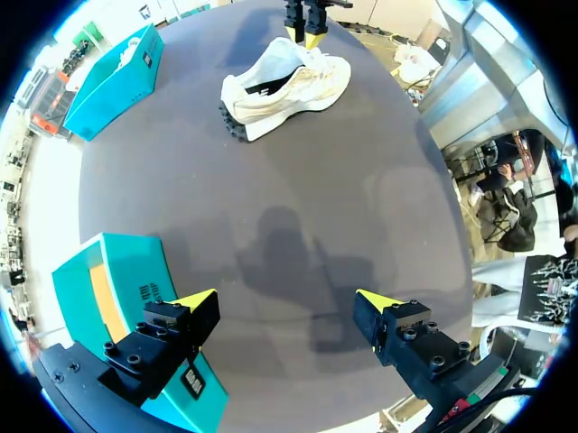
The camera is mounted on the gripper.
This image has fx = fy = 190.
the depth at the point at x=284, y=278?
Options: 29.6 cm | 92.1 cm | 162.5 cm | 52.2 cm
29.6 cm
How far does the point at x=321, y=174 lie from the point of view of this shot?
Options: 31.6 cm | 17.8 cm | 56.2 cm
31.6 cm
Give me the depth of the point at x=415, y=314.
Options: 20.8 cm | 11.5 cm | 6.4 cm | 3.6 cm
6.4 cm
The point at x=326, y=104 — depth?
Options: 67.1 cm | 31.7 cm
31.7 cm
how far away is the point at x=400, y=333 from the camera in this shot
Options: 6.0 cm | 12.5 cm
6.0 cm
